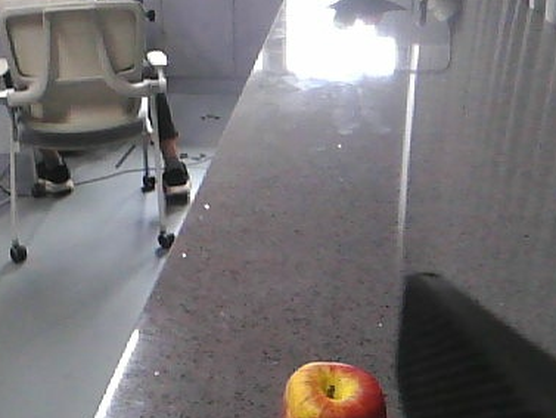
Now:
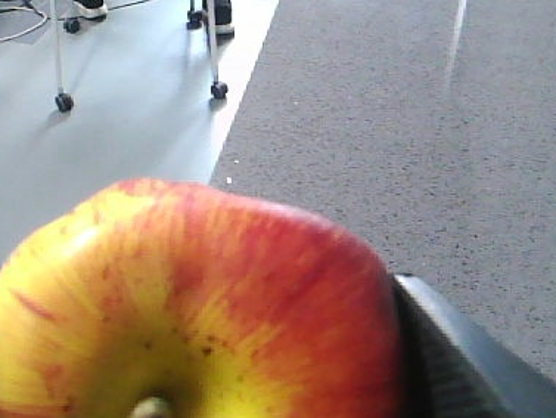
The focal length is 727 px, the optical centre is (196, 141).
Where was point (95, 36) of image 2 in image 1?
[59, 208]
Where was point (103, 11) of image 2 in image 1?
[69, 186]
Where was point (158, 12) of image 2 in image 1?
[117, 185]
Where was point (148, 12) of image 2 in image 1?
[108, 185]
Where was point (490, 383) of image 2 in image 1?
on the gripper
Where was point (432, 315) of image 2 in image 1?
on the gripper
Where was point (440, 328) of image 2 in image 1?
on the gripper
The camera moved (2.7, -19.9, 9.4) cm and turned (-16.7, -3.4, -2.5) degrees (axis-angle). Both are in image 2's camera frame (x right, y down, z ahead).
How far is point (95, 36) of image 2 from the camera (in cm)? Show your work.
Same point in image 1: (59, 208)
Lens distortion: small
With the camera's turn undone = (59, 208) rotated by (16.7, 3.4, 2.5) degrees = (103, -11)
Disparity in y = -11 − 36 = -47 px
Pixels from centre = -11 − 141 = -152 px
Depth = (focal length × move down − pixels from centre × move ahead) / disparity = (727 × (-19.9) − (-152) × 9.4) / (-47) = (-14467.3 − (-1428.8)) / (-47) = -13038.5 / (-47) = 277.4 cm
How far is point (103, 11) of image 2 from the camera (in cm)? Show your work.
Same point in image 1: (69, 186)
Lens distortion: small
With the camera's turn undone = (69, 186) rotated by (16.7, 3.4, 2.5) degrees = (113, -33)
Disparity in y = -33 − 11 = -44 px
Pixels from centre = -33 − 141 = -174 px
Depth = (focal length × move down − pixels from centre × move ahead) / disparity = (727 × (-19.9) − (-174) × 9.4) / (-44) = (-14467.3 − (-1635.6)) / (-44) = -12831.7 / (-44) = 291.6 cm
